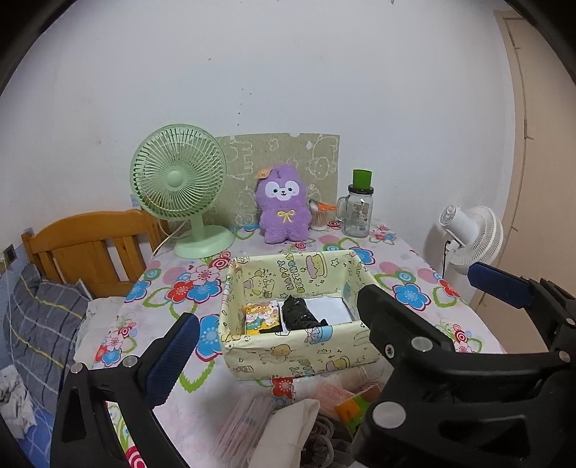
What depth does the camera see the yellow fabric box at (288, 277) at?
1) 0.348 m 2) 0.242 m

1) 0.348 m

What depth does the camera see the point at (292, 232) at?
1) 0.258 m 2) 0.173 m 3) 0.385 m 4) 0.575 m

4) 0.575 m

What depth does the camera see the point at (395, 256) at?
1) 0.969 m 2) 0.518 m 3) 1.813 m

2) 0.518 m

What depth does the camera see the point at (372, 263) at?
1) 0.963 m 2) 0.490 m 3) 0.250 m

2) 0.490 m

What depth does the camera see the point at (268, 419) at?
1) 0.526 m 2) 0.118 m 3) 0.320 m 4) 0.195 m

4) 0.195 m

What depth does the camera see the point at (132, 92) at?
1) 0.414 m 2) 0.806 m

1) 0.414 m

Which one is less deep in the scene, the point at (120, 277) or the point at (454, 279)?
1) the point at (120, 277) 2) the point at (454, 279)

1) the point at (120, 277)

